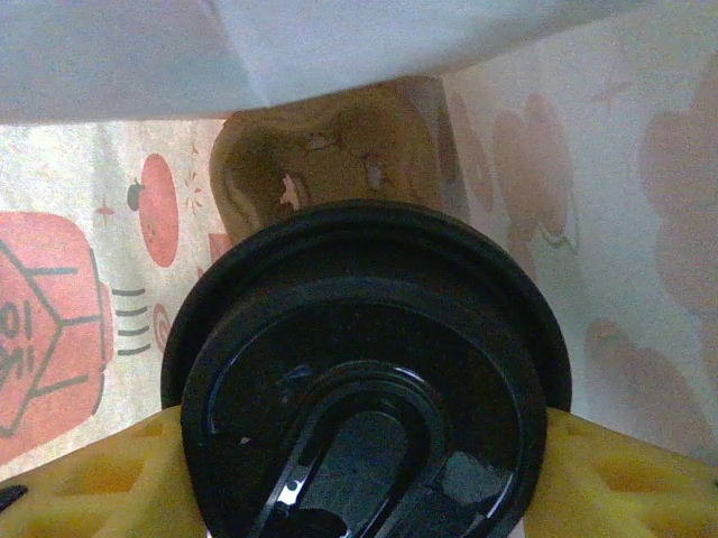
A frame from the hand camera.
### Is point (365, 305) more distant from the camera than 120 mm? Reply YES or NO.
NO

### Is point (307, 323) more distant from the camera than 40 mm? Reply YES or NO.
YES

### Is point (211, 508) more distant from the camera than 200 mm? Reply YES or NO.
NO

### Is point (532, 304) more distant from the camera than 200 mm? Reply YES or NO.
NO

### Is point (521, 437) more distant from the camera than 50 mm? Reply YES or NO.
YES

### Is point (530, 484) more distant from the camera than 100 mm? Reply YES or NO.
NO

